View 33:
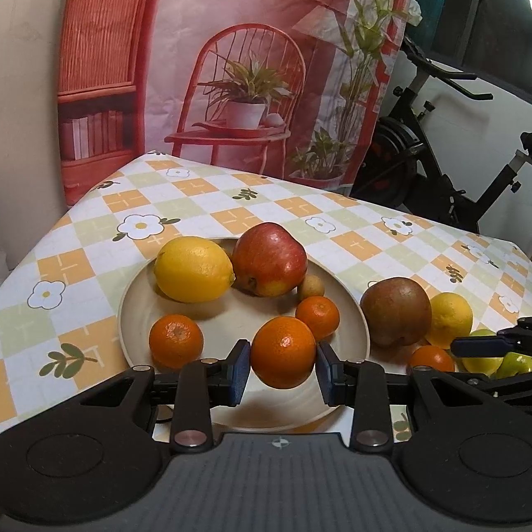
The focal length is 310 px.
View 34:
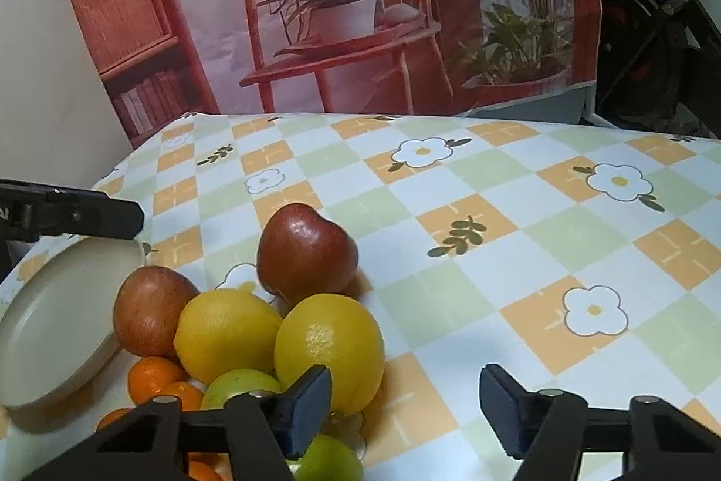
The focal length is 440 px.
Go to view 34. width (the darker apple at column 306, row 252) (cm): 6.3
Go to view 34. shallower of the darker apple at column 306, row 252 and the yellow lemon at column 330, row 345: yellow lemon
